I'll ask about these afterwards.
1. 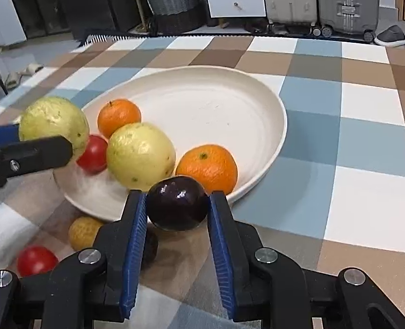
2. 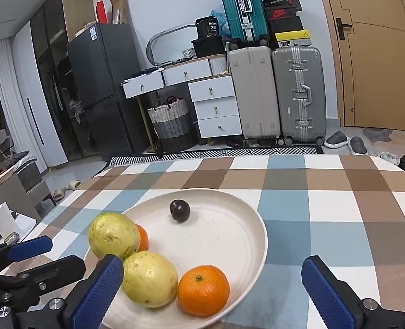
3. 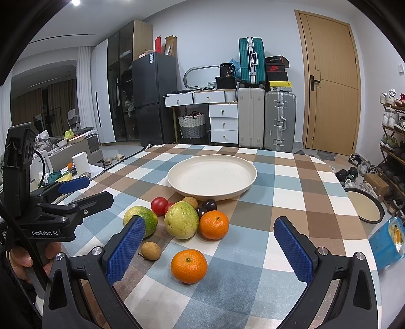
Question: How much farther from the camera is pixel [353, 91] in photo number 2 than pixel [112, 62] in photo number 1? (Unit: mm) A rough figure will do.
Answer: 1357 millimeters

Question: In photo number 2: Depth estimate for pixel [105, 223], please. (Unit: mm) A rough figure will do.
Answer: ~181 millimeters

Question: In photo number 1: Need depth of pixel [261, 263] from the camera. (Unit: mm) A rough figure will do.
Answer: ~82 millimeters

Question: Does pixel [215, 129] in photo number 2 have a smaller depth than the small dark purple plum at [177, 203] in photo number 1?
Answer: Nope

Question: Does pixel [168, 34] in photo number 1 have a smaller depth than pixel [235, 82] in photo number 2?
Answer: Nope

